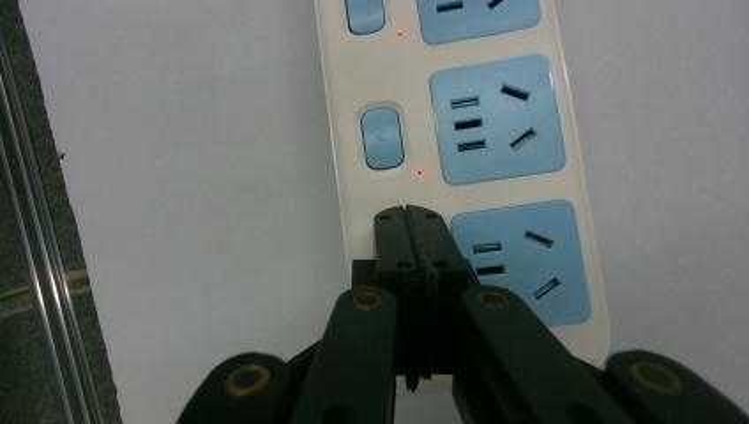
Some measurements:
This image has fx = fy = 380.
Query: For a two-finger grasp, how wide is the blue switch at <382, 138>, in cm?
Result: 1.1 cm, roughly.
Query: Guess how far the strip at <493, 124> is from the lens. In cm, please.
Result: The strip at <493, 124> sits about 10.9 cm away.
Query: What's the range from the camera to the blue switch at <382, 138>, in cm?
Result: Close to 11.3 cm.
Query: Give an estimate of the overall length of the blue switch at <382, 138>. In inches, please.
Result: Best guess, 0.7 in.
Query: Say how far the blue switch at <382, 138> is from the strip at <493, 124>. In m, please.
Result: I'd say 0.032 m.
